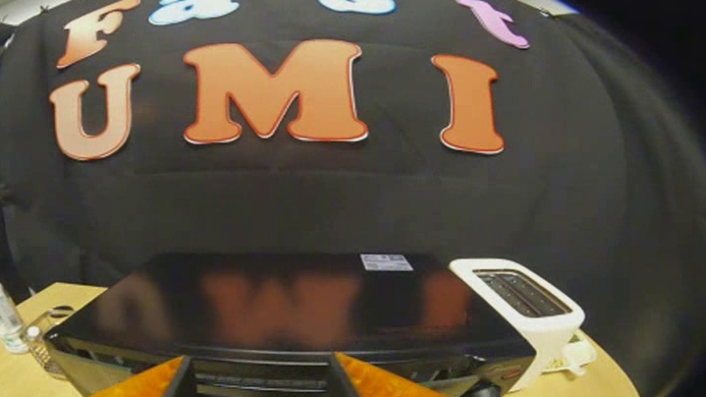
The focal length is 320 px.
**Question:** From where this photo was taken, how far away is point column 7, row 383, in inches?
**Answer:** 7.5

**Question:** Relative to the camera, is point column 5, row 335 farther off than point column 457, row 141? Write 1 for yes and 0 for no.
**Answer:** 0

**Question:** distance from point column 455, row 199 to point column 7, row 363, in inches?
**Answer:** 40.3

**Question:** How much distance separates the camera from point column 7, row 363, in inches?
**Answer:** 9.2

**Question:** Could you work out the distance between point column 7, row 383 and point column 5, row 335, in inches?
**Answer:** 4.8

**Question:** How far apart, point to point, are point column 457, row 141 and point column 308, row 48, in inches?
**Answer:** 15.4

**Question:** What's the distance to point column 455, row 199 from the camera position, in inches?
**Answer:** 28.7

